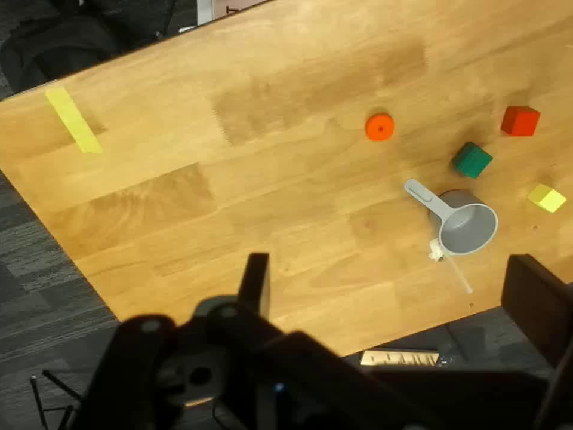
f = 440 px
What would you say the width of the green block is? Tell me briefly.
I'd put it at 4.2 cm.
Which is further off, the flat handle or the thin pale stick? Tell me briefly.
The thin pale stick, I'd say.
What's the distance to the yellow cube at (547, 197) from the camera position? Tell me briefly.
That's 65.1 cm.
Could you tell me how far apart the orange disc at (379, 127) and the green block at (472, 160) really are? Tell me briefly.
I get 13.4 cm.
